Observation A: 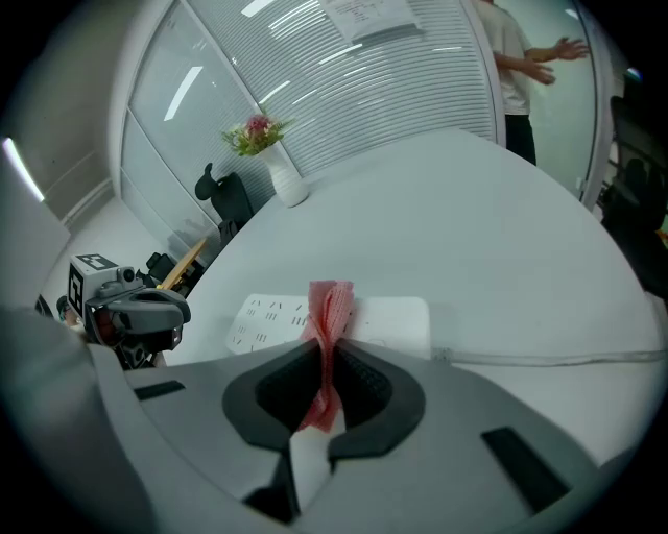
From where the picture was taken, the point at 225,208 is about 97 cm away.
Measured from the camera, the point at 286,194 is 47 cm away.
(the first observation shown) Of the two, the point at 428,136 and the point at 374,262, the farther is the point at 428,136.
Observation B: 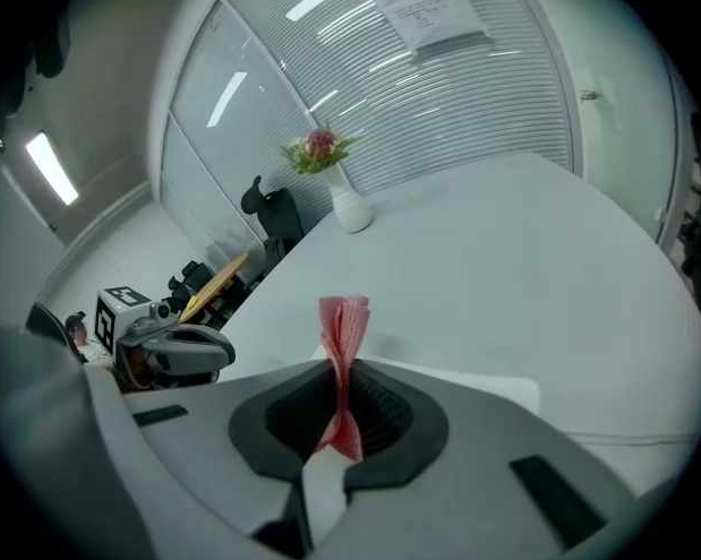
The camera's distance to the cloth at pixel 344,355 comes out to 10 cm.
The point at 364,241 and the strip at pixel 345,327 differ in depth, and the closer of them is the strip at pixel 345,327.
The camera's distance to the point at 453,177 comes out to 49 cm.
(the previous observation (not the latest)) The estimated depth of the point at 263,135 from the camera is 35 cm.
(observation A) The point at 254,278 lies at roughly 30 cm from the camera.
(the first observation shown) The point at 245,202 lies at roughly 88 cm from the camera.
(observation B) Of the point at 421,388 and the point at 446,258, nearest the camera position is the point at 421,388.
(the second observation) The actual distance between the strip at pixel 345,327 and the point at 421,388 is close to 5 cm.
